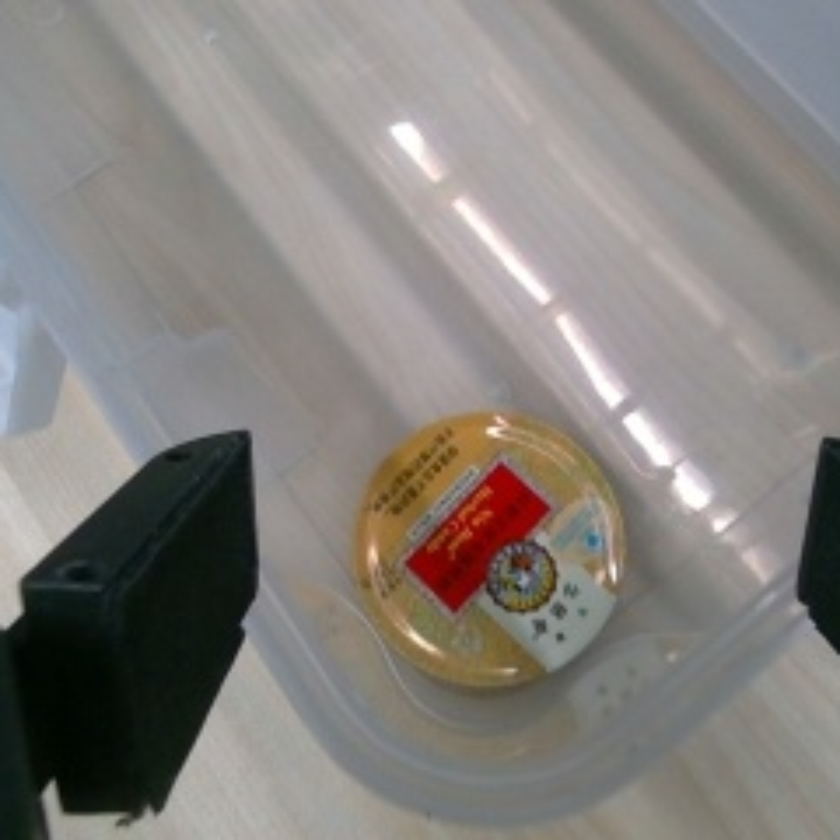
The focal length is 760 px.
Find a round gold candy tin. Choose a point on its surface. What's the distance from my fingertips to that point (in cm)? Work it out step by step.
Where the fingertips would meet: at (513, 463), depth ≈ 11.2 cm
Round gold candy tin: at (488, 530), depth ≈ 19.6 cm
Ahead = object depth - fingertip depth = 19.6 - 11.2 = 8.4 cm
Right of the fingertips ≈ 0.0 cm
Down from the fingertips ≈ 2.2 cm
Straight-line distance = √(ahead² + right² + down²) = √(8.4² + 0.0² + 2.2²) = 8.7 cm
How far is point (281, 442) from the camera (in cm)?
22.9
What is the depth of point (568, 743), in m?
0.21
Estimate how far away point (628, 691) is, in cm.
21.0
